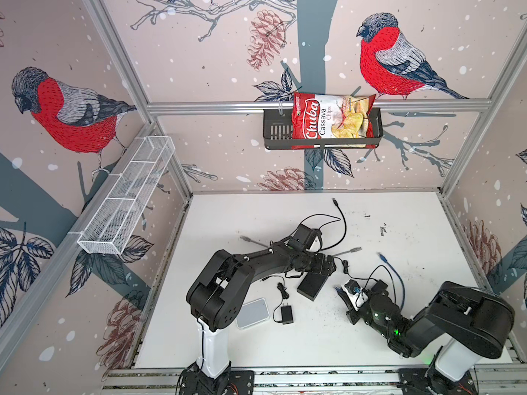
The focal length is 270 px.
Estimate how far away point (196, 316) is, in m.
0.542
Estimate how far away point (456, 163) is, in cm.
117.3
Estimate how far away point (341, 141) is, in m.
0.909
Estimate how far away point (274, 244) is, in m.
0.719
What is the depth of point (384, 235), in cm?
109.3
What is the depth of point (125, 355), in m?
0.838
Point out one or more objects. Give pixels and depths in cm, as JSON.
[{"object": "black power adapter with cord", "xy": [286, 312], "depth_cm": 85.8}, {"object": "white wire mesh shelf", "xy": [115, 215], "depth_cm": 74.5}]
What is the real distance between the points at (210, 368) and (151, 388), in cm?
28.9
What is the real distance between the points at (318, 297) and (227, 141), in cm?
70.9
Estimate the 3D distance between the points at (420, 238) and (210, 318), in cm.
87.2
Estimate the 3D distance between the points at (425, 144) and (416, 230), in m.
0.360
